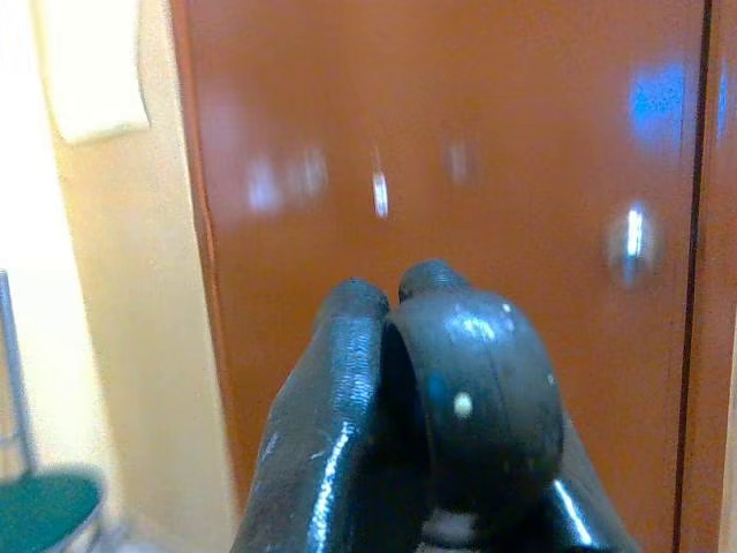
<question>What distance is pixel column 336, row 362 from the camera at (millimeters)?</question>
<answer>63 mm</answer>
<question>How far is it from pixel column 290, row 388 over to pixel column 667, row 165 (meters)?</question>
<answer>0.525 m</answer>
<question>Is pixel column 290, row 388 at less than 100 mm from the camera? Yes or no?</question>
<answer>Yes</answer>
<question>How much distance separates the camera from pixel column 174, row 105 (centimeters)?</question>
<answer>89.0 cm</answer>
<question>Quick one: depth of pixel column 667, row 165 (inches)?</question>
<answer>18.4 in</answer>
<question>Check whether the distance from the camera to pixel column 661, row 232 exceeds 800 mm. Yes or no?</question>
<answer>No</answer>
